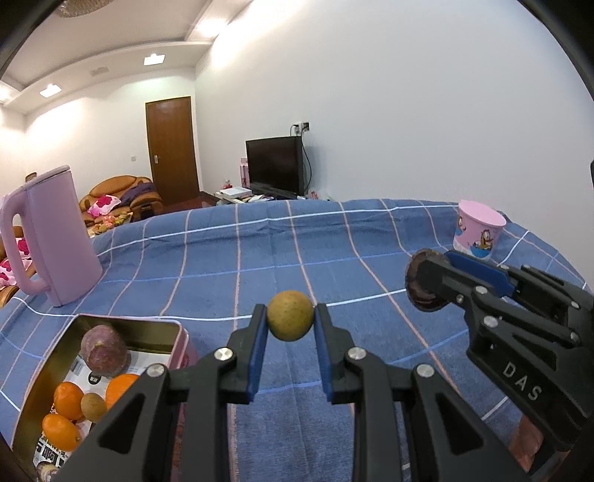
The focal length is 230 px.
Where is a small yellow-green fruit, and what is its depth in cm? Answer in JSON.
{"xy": [289, 308], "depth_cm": 10.6}
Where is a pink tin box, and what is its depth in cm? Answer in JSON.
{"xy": [151, 342], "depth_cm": 17.5}
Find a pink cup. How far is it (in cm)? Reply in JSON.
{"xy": [479, 226], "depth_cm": 27.1}
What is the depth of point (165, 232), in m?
0.35
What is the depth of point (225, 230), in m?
0.35
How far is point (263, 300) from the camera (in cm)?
25.4
